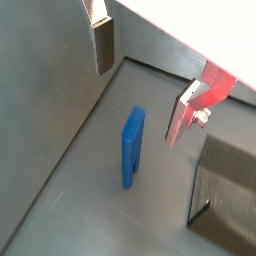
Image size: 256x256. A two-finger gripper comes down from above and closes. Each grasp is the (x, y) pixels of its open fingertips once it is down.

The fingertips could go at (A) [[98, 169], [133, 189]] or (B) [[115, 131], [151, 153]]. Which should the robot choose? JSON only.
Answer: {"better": "B", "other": "misses"}

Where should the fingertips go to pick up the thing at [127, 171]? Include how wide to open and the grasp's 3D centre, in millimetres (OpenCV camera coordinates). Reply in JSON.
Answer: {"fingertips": [[118, 135], [146, 151]], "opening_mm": 38, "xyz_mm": [9, 13, 197]}

